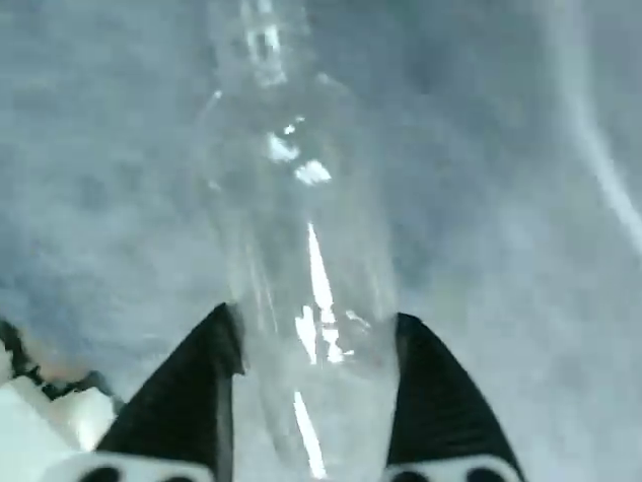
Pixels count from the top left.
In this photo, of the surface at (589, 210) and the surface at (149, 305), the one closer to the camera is the surface at (589, 210).
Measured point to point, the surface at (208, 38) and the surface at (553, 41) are 3 inches apart.
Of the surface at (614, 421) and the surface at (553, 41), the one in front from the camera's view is the surface at (553, 41).
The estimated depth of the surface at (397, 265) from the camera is 5 inches.
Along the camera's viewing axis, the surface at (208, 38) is 4 inches out.
